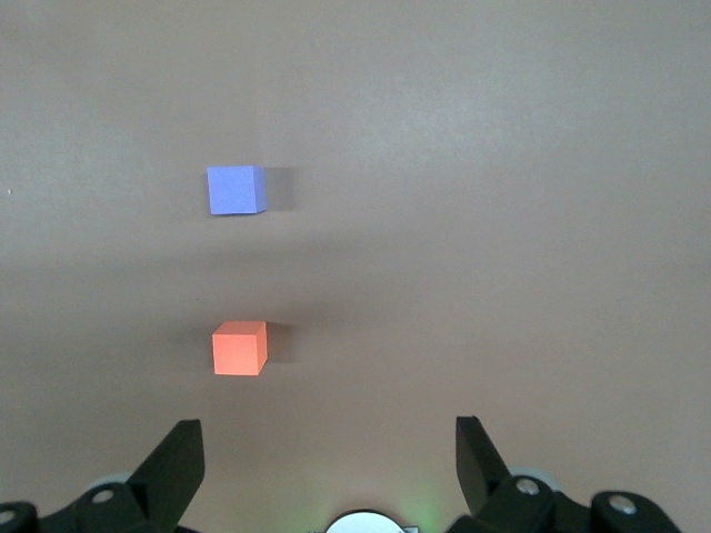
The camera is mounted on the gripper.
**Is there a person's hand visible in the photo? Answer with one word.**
No

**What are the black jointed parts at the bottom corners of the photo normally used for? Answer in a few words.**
Gripping and picking up objects

**Measure how far the point at <609, 136> and the point at <234, 24> are from each other. [centimeters] Round it.**
approx. 52 cm

**does the purple block at <236, 188> sit further than 100 cm away from the lens
Return a boolean.**
false

**Depth to the orange block at <239, 348>, please. [centimeters] Round it.**
approx. 60 cm

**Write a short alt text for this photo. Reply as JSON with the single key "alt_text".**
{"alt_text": "Two small blocks, one blue and one orange, on a plain grey surface, with black gripper fingers at the bottom edge."}

